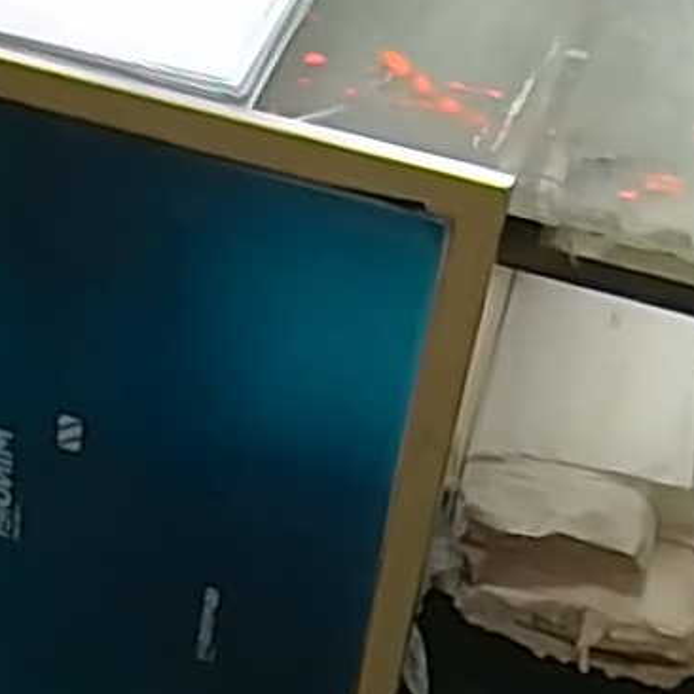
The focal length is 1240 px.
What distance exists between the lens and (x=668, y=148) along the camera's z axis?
105.2 centimetres

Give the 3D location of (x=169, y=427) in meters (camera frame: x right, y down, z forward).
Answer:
(-0.178, 0.080, 1.247)

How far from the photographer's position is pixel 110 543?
4.314ft

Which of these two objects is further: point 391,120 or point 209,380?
point 209,380

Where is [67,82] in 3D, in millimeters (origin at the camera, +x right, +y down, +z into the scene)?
(-243, -230, 1061)

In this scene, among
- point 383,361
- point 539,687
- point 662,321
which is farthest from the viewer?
point 539,687

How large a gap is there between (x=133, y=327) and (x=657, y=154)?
509 millimetres

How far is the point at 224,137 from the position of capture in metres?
1.045

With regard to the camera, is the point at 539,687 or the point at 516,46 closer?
the point at 516,46

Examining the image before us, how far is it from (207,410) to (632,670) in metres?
0.527

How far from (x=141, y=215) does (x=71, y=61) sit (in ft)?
0.494

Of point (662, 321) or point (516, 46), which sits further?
point (662, 321)

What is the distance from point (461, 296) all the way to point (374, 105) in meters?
0.188

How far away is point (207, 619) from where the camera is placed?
128.4 centimetres

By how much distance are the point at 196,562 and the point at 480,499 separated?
0.303 meters

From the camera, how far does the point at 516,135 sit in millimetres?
1054

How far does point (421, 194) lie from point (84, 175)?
311 mm

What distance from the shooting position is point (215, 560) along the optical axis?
1307 millimetres

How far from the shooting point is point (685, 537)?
130.3 cm

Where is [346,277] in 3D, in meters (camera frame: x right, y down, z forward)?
(-0.001, -0.064, 1.131)

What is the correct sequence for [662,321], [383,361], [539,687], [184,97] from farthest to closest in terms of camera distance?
[539,687] → [662,321] → [383,361] → [184,97]

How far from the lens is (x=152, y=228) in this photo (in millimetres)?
1128

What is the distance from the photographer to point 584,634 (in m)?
1.312
